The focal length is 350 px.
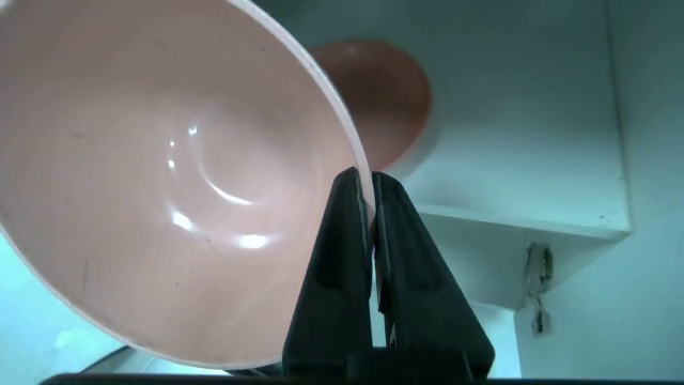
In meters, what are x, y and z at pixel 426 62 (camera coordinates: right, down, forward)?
(0.089, -0.137, 0.362)

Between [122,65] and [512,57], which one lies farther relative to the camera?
[512,57]

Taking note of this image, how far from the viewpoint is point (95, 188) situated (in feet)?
0.551

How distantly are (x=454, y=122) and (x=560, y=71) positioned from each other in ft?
0.370

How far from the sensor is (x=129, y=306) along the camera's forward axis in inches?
6.34

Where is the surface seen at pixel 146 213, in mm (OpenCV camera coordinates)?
(-101, 10, 180)

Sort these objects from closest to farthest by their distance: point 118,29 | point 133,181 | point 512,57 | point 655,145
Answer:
point 118,29
point 133,181
point 655,145
point 512,57

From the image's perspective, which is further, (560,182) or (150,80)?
(560,182)

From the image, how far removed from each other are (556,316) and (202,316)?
0.374m

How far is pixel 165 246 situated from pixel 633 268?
0.295 meters

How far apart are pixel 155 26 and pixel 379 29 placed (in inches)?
12.52

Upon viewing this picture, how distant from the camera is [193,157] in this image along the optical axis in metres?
0.182

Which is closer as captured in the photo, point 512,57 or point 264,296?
point 264,296

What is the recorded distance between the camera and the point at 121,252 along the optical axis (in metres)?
0.170

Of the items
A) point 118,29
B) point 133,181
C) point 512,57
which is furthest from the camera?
point 512,57

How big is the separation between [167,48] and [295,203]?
0.088 metres

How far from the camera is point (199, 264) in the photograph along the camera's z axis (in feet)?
0.588

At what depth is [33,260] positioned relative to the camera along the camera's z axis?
149 mm

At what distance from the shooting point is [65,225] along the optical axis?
15.9 centimetres

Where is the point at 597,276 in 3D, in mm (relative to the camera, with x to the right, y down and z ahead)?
(213, 68, 288)

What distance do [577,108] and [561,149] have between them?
0.155 feet

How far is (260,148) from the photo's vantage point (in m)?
0.173

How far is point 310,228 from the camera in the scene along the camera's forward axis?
16.4cm
